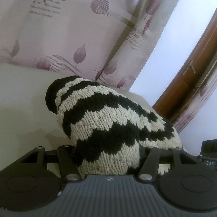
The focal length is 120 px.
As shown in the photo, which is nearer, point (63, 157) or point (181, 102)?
point (63, 157)

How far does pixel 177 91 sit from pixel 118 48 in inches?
35.06

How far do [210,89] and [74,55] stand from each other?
155.2cm

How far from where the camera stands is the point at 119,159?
3.17 inches

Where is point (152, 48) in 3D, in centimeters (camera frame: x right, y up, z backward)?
(25.7, 35.3, -63.3)

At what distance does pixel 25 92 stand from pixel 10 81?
72 millimetres

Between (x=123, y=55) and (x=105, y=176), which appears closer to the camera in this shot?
(x=105, y=176)

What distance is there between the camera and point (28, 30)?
1.039 ft

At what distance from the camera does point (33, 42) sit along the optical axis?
362mm

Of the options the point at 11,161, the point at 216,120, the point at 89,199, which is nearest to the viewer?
the point at 89,199

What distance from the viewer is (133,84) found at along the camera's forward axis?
80.2 cm

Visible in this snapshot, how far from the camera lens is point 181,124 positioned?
1.38 meters

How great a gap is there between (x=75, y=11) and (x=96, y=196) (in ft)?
1.73

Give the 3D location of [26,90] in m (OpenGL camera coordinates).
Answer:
(-0.231, 0.052, -0.292)

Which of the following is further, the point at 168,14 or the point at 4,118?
the point at 168,14

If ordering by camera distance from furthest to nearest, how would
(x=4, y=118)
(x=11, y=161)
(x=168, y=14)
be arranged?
1. (x=168, y=14)
2. (x=4, y=118)
3. (x=11, y=161)

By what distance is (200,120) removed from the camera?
135.8 cm

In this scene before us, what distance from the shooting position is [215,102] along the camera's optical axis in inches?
47.36

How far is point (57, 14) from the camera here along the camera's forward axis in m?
0.32

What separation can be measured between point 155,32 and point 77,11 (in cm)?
42.7

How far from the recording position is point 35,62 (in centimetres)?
42.8

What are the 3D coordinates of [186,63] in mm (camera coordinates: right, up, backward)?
(685, 404, -899)

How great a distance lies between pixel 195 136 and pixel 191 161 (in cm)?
180.0
